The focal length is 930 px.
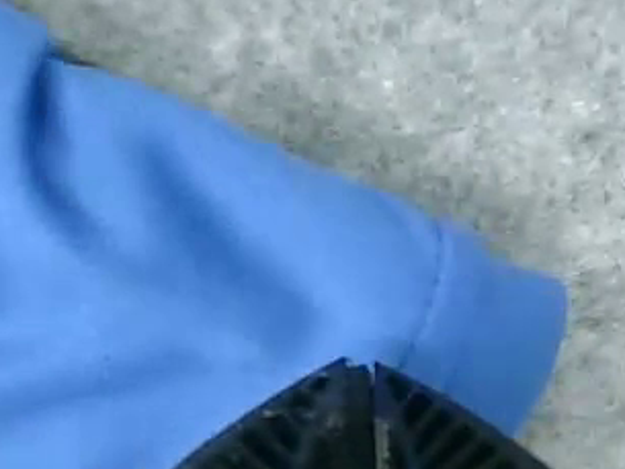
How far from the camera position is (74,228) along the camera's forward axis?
14.4 centimetres

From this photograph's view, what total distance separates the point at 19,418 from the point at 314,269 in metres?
0.055

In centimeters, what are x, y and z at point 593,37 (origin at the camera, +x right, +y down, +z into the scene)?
(4.2, -2.9, 13.6)

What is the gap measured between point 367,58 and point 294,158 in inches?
0.73

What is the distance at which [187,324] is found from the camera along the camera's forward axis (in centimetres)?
14.6

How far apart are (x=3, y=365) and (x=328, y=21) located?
73 mm

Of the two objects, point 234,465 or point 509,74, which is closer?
point 234,465

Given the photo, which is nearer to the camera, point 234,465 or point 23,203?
point 234,465

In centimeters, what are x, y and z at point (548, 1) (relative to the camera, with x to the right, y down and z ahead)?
(3.4, -3.4, 13.4)

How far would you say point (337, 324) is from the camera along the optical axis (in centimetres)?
13.8

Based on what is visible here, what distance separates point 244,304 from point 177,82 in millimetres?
34

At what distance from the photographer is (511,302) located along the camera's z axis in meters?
0.141

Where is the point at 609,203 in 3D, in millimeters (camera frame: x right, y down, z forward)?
(47, -5, 144)

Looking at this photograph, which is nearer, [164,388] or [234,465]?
[234,465]

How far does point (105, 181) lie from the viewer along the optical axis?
14.2 centimetres

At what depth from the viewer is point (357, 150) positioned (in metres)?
0.144

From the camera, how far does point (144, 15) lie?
5.54 inches

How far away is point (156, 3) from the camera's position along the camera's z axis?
140mm

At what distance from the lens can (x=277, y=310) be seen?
0.141m

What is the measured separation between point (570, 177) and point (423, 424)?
0.165 ft

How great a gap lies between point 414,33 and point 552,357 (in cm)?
5.7
